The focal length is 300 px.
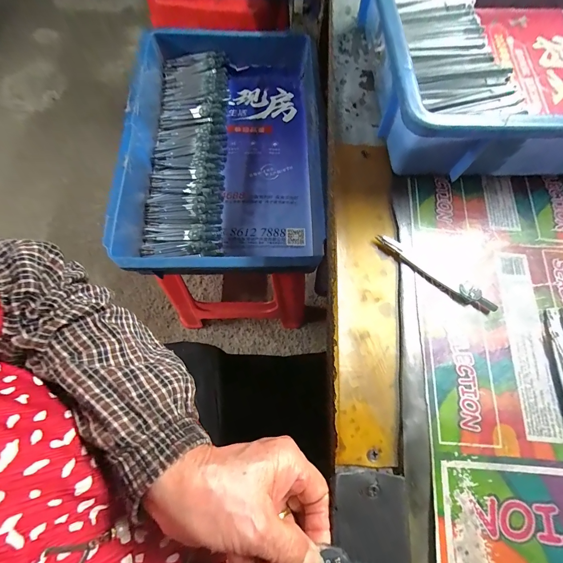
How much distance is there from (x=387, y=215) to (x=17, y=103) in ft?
5.07

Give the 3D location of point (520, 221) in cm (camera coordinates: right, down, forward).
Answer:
(22.6, -5.7, 28.6)

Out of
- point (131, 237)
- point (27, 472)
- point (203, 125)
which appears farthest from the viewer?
point (203, 125)

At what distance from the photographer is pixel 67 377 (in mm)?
200

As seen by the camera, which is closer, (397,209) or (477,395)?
(477,395)

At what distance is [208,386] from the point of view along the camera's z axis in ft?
1.27

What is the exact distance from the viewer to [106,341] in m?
0.23

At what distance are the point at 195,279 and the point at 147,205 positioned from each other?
486mm

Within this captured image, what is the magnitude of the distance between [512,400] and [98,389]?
0.30m

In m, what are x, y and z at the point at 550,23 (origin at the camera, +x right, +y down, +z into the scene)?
(0.334, -0.320, 0.375)

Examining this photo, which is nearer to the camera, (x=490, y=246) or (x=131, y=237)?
(x=490, y=246)

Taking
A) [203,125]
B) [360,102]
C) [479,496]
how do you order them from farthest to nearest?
[203,125] > [360,102] > [479,496]

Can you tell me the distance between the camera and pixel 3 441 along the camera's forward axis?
0.15m

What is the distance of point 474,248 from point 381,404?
16.6cm

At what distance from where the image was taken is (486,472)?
21.6cm

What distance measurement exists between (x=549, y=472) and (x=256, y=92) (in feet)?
2.05

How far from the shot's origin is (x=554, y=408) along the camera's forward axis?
0.760 feet

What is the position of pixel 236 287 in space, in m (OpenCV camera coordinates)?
(-0.140, 0.020, 0.944)

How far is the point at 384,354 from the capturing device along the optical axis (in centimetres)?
24.4

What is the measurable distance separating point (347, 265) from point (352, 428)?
12.9 cm

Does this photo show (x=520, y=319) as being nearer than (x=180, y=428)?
No

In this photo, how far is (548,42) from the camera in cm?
36.5

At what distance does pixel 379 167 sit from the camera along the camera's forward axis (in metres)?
0.29
